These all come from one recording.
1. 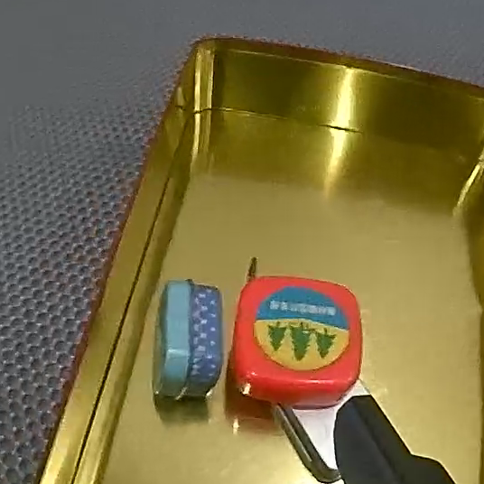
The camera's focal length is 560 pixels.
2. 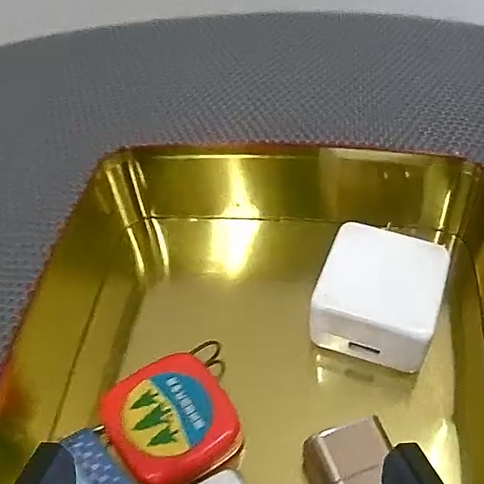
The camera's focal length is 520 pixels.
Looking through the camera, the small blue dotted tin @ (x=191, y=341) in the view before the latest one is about 18.0 cm away.
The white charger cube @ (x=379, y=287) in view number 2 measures 4.8 cm across.
